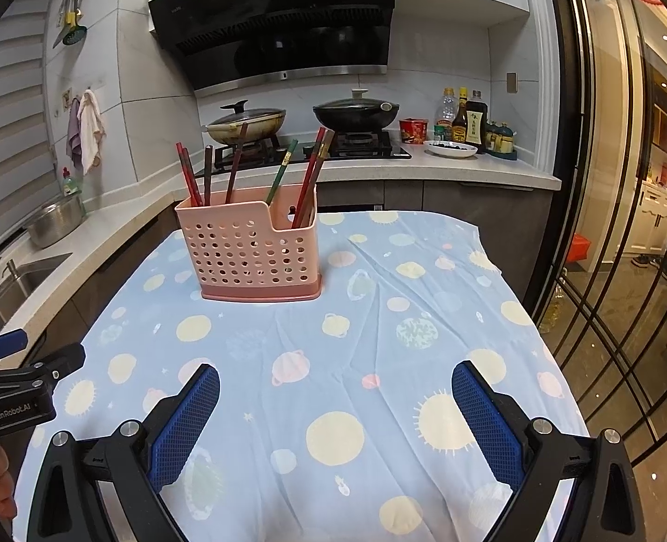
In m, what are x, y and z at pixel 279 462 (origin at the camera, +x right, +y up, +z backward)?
(-0.047, -0.164, -0.207)

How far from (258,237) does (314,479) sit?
0.893 feet

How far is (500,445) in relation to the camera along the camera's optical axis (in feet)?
0.218

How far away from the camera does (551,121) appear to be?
2.296 feet

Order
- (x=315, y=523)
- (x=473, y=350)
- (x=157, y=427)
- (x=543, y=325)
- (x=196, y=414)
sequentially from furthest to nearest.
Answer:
(x=543, y=325), (x=473, y=350), (x=315, y=523), (x=196, y=414), (x=157, y=427)

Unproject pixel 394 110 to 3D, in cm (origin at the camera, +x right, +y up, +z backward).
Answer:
(21.5, 57.4, -90.4)

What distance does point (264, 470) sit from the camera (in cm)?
19.9

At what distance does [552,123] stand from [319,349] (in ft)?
3.504

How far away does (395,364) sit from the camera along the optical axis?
0.293m

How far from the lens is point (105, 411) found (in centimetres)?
23.3

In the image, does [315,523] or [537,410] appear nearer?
[315,523]

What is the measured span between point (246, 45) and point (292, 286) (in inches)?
44.56

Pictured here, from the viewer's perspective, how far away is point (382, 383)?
0.897 feet

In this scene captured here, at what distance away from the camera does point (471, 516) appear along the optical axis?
0.477 ft

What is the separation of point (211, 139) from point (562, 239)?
1615mm

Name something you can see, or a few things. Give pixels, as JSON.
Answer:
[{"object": "glass door", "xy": [623, 253]}]

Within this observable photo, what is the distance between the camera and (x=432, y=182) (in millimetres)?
801

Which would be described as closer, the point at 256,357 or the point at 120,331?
the point at 256,357
